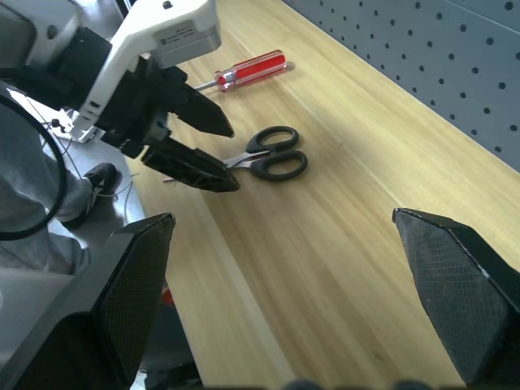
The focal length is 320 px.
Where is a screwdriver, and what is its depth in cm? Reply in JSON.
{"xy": [261, 67], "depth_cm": 36.8}
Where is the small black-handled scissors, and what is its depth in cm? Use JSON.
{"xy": [273, 152], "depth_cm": 30.2}
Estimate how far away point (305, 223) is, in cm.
25.8
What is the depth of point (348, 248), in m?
0.241
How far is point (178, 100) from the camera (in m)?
0.220
